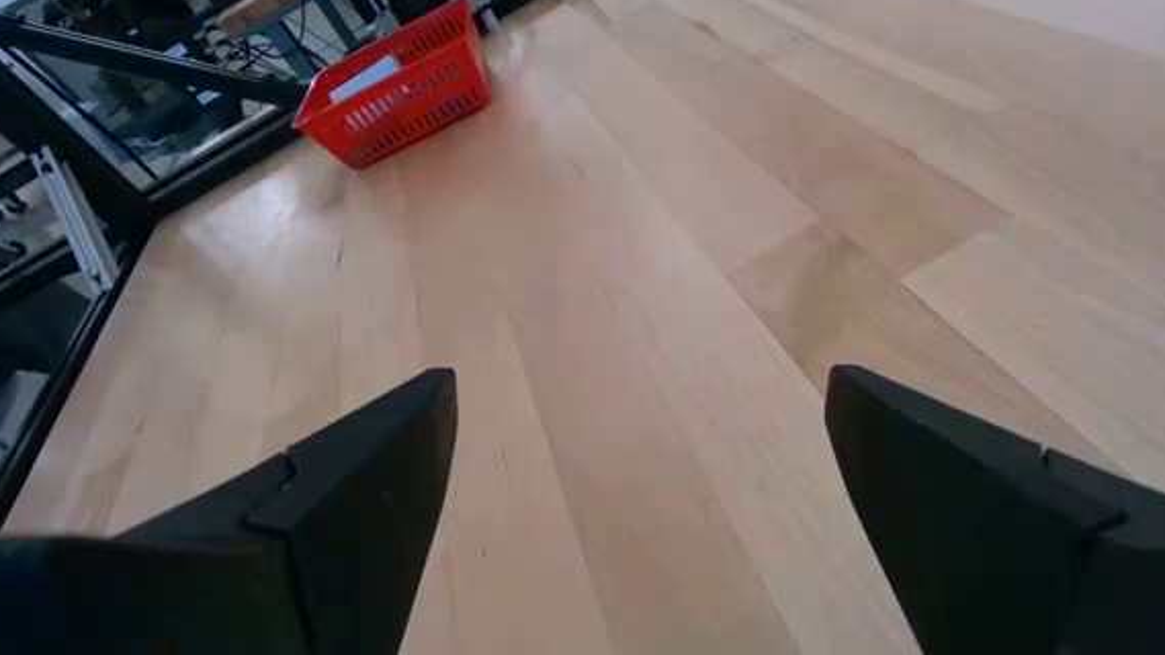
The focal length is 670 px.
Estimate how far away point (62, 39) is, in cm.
57.3
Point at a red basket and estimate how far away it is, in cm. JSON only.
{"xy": [365, 125], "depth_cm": 50.4}
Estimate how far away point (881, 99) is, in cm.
31.4
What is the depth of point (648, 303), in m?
0.285
